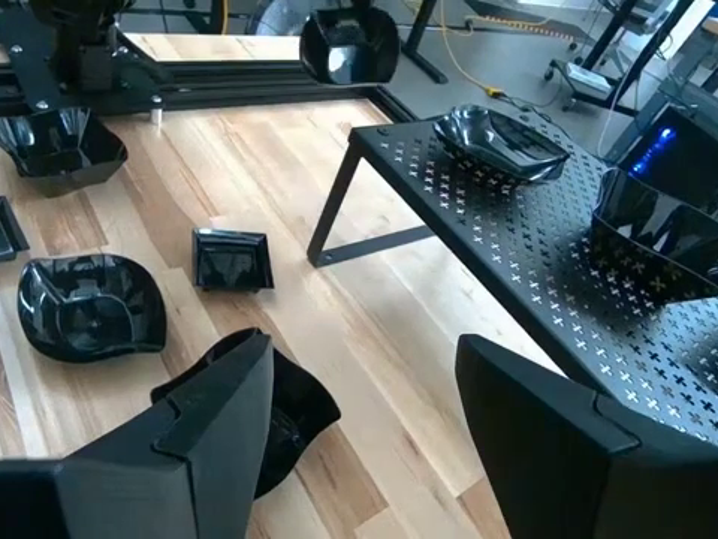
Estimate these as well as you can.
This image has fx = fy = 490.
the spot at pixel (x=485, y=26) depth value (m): 3.961
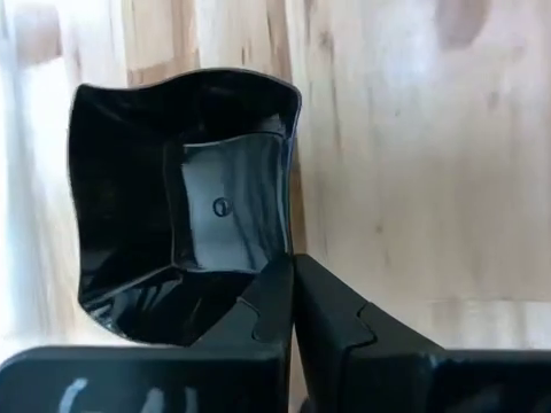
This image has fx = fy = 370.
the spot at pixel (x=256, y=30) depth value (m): 0.164
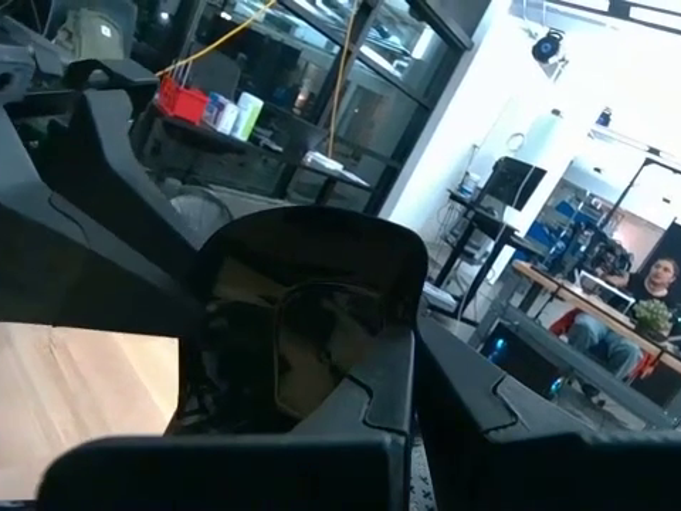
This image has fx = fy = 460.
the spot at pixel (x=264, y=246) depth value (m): 0.136
